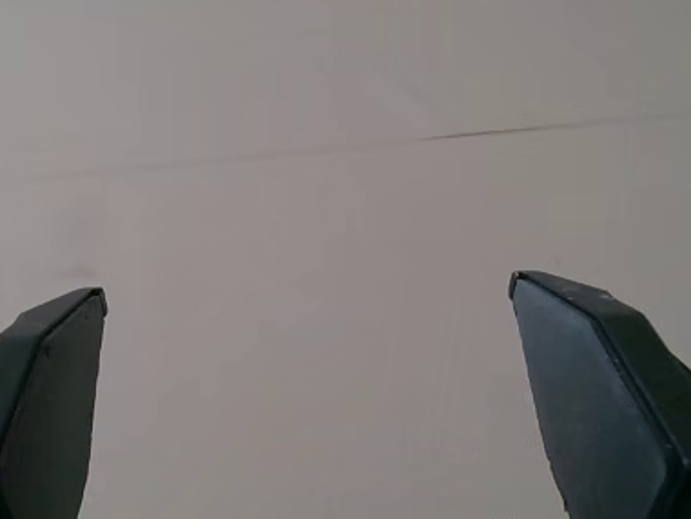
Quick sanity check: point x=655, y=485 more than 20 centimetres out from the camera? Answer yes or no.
no
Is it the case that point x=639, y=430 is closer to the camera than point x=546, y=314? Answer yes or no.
yes
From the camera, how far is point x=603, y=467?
roughly 9.7 centimetres
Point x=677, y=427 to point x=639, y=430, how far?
roughly 0.5 centimetres
